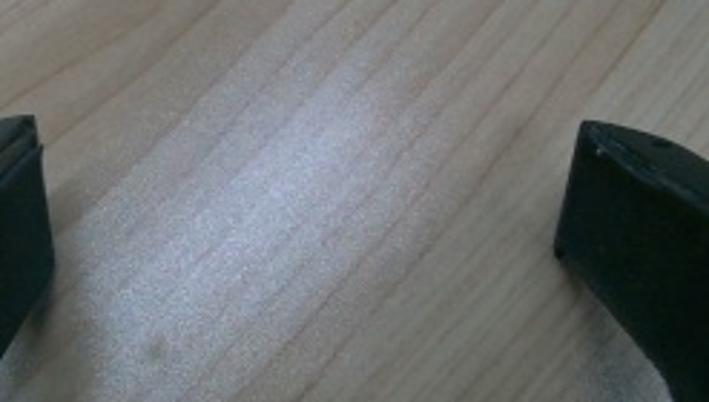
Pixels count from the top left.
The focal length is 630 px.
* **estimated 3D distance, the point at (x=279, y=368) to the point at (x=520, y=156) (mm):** 57
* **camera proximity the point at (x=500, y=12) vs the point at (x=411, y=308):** point at (x=411, y=308)
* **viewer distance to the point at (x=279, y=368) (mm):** 96
